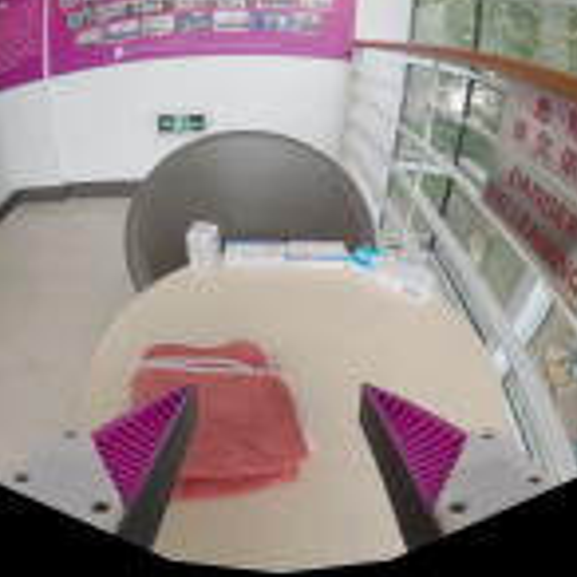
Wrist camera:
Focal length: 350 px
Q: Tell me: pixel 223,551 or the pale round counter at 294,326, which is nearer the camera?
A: Pixel 223,551.
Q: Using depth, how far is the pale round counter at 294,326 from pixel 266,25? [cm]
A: Close to 205.1 cm.
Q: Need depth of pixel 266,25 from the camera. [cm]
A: Somewhere near 168.8 cm.
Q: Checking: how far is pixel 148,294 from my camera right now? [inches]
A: 21.4 in or so.
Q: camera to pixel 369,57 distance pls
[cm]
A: About 180.5 cm from the camera.
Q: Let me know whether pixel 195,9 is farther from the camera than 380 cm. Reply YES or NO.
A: NO
